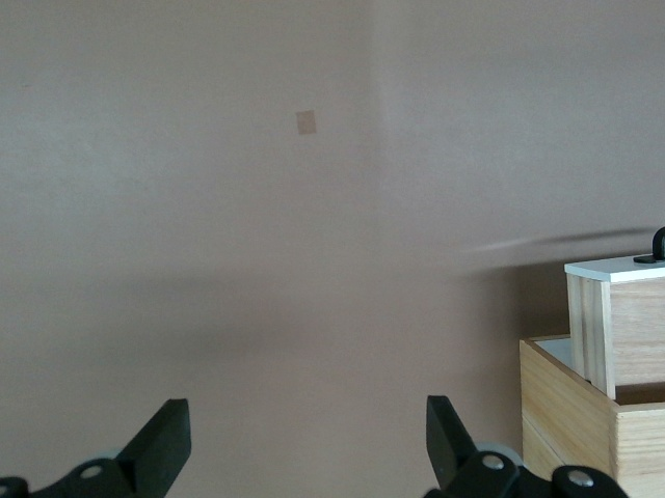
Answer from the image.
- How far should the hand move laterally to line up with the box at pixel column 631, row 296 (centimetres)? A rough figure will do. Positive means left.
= -33
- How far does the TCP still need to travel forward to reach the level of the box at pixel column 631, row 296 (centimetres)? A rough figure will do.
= 27
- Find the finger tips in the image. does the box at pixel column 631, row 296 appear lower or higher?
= higher
